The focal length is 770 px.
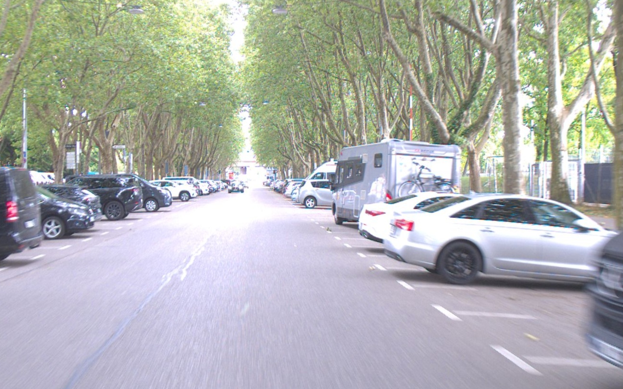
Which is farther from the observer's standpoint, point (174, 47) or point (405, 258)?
point (174, 47)

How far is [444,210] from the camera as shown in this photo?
12.6 m

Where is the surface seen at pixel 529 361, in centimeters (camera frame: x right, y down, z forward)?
(191, 139, 689)

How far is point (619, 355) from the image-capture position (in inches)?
217

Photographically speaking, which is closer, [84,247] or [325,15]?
[84,247]

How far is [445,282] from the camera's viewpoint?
41.1 feet

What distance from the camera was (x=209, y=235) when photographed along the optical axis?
22218 millimetres

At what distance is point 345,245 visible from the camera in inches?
773

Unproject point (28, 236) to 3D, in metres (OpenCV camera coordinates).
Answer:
(-5.48, 0.78, 14.75)

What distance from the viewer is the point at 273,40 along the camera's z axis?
5313 centimetres

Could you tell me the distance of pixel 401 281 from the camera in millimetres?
12435

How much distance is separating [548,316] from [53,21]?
36.5m

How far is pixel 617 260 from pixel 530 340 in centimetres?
230

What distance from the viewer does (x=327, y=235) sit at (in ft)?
74.7

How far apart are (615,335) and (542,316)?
160 inches

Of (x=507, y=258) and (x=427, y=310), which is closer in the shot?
(x=427, y=310)

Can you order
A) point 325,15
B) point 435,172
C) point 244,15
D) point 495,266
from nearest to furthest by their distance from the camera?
point 495,266, point 435,172, point 325,15, point 244,15

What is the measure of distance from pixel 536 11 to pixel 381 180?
21.5 m

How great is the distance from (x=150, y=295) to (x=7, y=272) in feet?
16.1

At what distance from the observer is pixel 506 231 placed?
12.5 meters

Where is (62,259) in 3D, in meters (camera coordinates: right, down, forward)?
(-5.26, 1.31, 16.15)

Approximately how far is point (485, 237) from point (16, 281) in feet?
25.0

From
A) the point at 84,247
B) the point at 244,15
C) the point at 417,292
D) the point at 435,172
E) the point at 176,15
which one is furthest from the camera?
the point at 244,15
